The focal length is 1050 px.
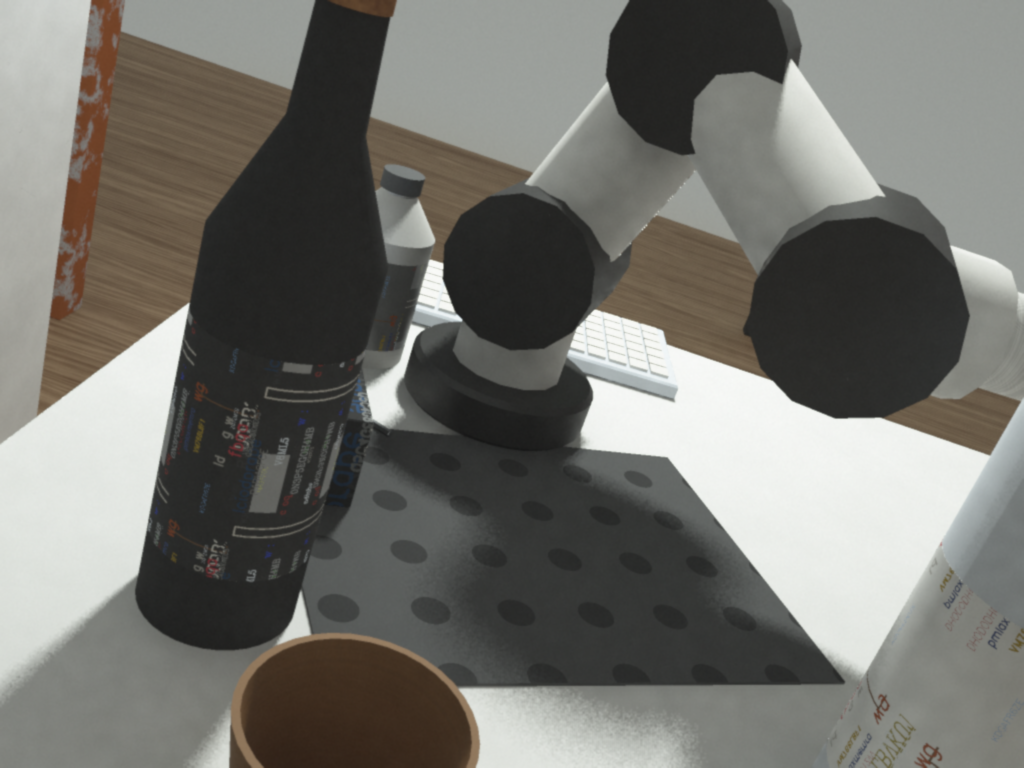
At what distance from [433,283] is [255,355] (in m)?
0.522

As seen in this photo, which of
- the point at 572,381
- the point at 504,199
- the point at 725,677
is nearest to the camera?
the point at 725,677

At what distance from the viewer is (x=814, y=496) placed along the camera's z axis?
2.680 ft

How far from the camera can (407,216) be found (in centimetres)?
74.4

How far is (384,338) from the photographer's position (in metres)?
0.772

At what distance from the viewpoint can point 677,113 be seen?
62.1cm

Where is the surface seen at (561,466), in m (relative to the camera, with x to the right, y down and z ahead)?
(0.034, 0.057, 0.730)

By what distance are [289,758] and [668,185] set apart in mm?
427

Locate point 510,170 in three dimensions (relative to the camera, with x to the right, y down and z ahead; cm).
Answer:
(-0.7, -101.3, 498.1)

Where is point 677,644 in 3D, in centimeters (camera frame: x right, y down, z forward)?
(9.2, 14.5, 58.5)

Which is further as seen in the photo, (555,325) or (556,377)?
(556,377)

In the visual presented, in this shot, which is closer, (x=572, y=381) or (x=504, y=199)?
(x=504, y=199)

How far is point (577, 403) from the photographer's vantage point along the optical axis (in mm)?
745

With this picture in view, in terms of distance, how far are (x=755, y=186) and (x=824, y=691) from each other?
28.6cm

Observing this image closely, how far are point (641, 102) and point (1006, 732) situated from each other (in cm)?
39.1

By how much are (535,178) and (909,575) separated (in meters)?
0.386

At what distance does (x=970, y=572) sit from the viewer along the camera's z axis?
41.1cm

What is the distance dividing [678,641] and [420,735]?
23.5 cm

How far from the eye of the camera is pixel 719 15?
1.958 ft

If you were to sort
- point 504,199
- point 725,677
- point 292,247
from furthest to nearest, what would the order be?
point 504,199 > point 725,677 > point 292,247

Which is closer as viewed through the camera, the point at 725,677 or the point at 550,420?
the point at 725,677

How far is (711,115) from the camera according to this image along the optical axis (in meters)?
0.606

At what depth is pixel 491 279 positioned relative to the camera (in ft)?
2.271
